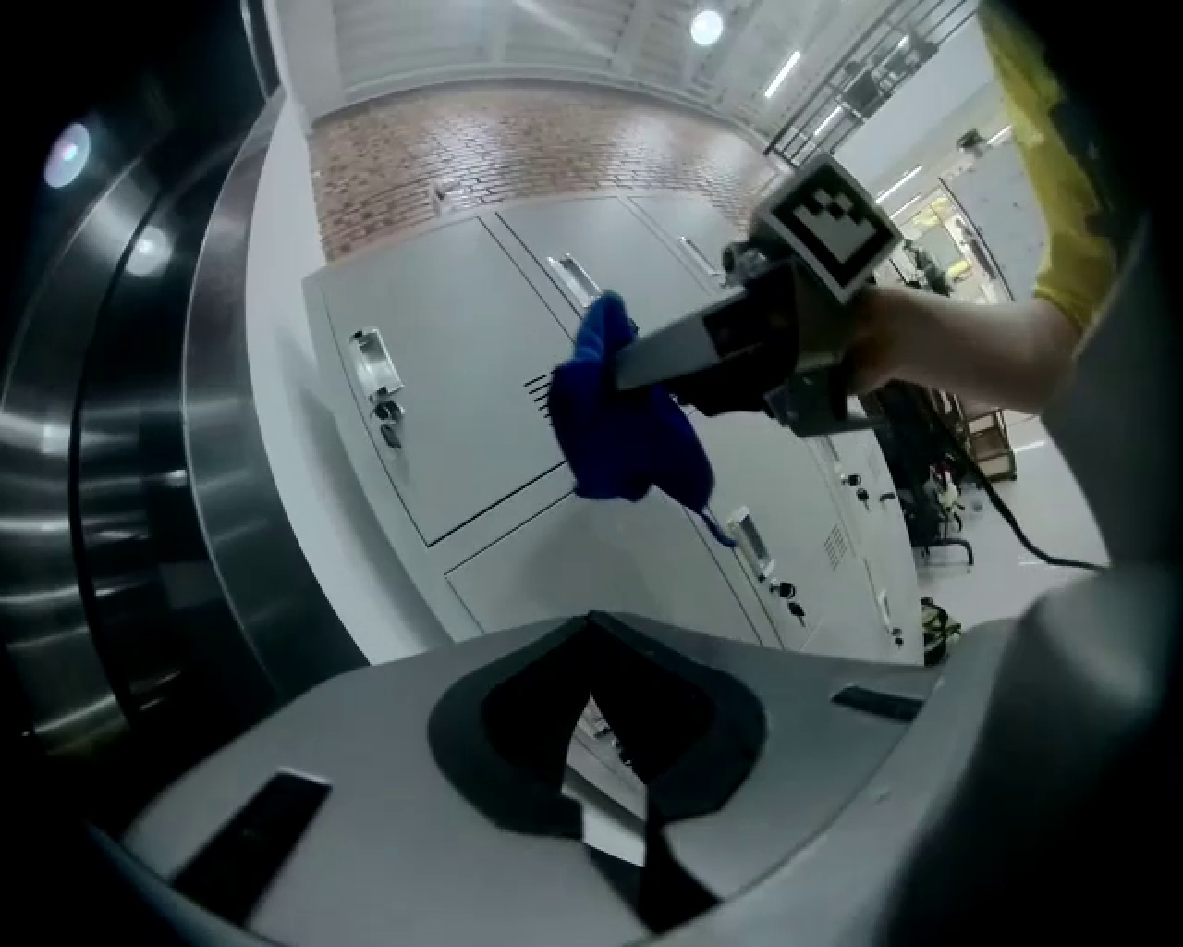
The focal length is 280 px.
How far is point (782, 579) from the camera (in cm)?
35.2
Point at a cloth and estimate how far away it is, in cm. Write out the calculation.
Location: (625, 442)
Edges: (574, 470), (683, 412)
Apparent span = √((683 - 574)² + (470 - 412)²) = 123 px
Physical span ≈ 8.7 cm
Distance from the camera = focal length · physical span / apparent span = 280 · 8.7 / 123 = 19.8 cm
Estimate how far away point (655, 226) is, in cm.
43.3
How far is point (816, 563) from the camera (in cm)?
37.7
